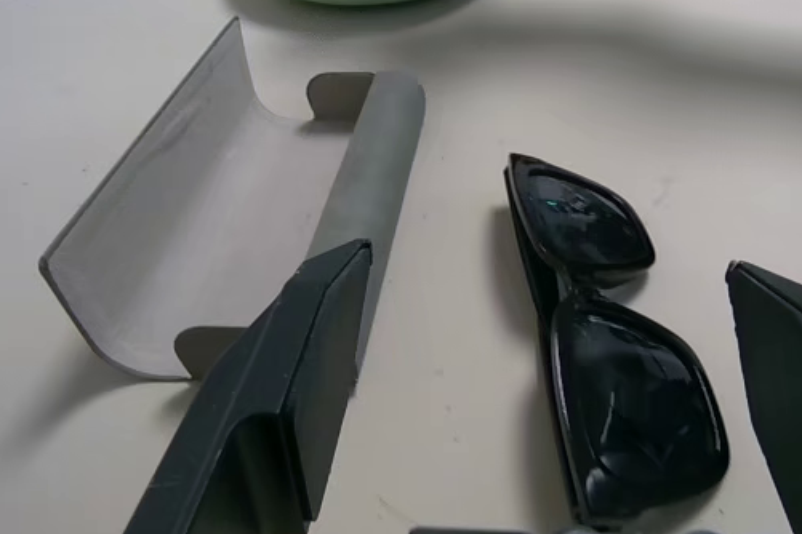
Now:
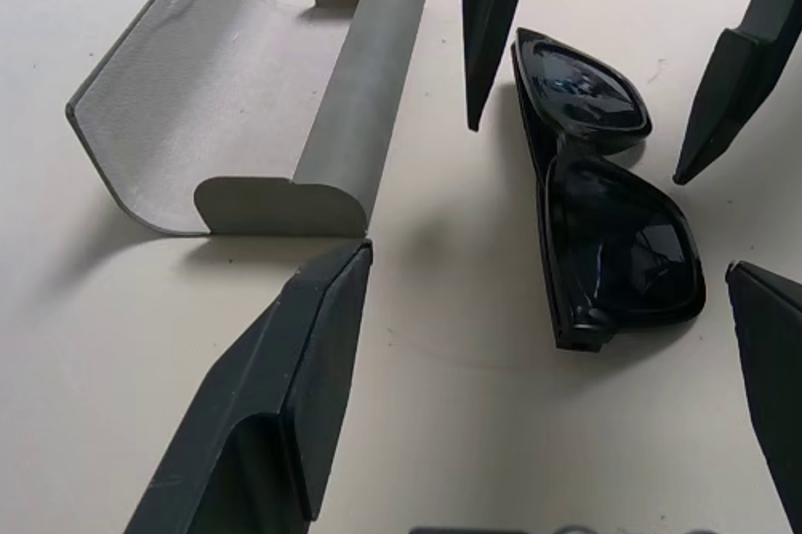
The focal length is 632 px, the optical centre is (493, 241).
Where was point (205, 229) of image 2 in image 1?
[186, 374]
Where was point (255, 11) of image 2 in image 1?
[252, 128]
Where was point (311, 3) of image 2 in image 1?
[310, 117]
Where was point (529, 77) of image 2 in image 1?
[524, 205]
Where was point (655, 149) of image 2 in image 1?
[664, 278]
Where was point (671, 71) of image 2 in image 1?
[678, 192]
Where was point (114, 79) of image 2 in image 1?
[95, 222]
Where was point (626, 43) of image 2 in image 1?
[631, 158]
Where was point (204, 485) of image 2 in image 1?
on the gripper
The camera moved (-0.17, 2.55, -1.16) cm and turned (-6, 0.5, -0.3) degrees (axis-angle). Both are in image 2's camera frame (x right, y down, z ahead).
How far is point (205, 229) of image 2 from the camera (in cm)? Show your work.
Same point in image 1: (186, 374)
Lens distortion: small
Without the rotation = (186, 374) rotated by (6, -0.5, 0.3) degrees = (184, 305)
Shift in y = 305 - 229 = 76 px
Pixels from centre = 305 - 241 = 64 px
Depth = (focal length * move down - pixels from centre * move ahead) / shift = (632 * 2.55 - 64 * (-1.16)) / 76 = (1611.6 - (-74.24)) / 76 = 1685.84 / 76 = 22.2 cm
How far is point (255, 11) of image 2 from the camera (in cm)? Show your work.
Same point in image 1: (252, 128)
Lens distortion: small
Without the rotation = (252, 128) rotated by (6, -0.5, 0.3) degrees = (240, 56)
Shift in y = 56 - 11 = 45 px
Pixels from centre = 56 - 241 = -185 px
Depth = (focal length * move down - pixels from centre * move ahead) / shift = (632 * 2.55 - (-185) * (-1.16)) / 45 = (1611.6 - 214.6) / 45 = 1397 / 45 = 31.0 cm
